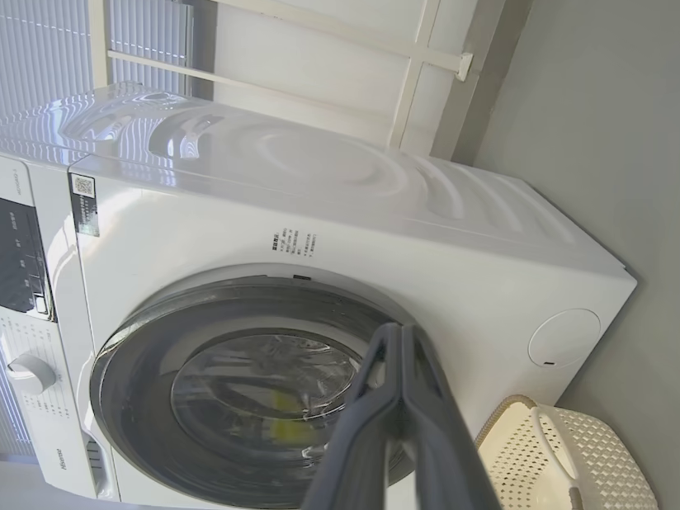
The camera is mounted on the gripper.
the control panel at pixel <8, 255> depth (from camera) (inches): 18.0
point <203, 484>/point <473, 353> farther from lens: point <203, 484>
point <355, 319> vs point <460, 16> closest: point <355, 319>
